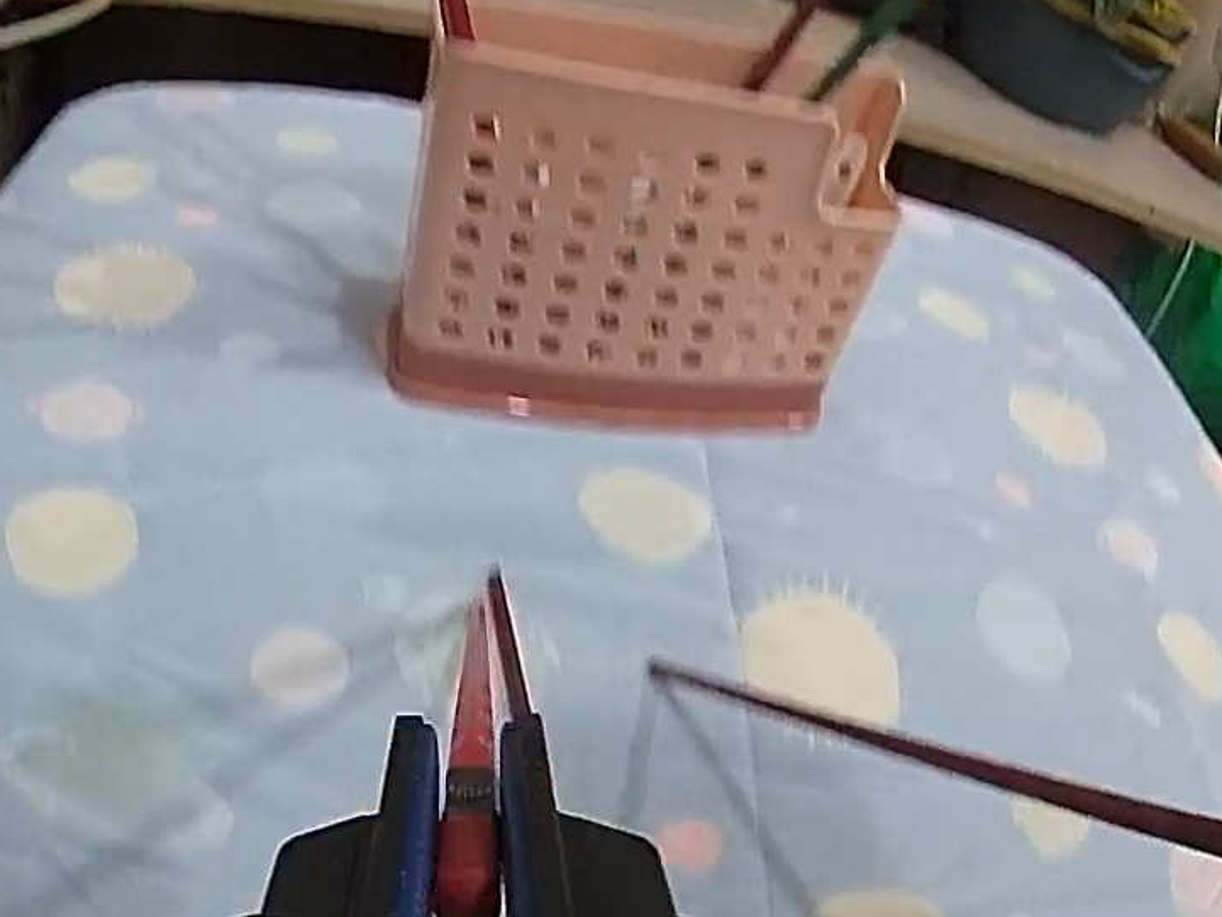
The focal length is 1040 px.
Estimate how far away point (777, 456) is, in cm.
41.6
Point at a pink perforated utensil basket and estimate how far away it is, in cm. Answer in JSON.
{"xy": [638, 241], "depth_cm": 35.9}
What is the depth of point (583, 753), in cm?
30.8
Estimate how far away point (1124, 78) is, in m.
0.716
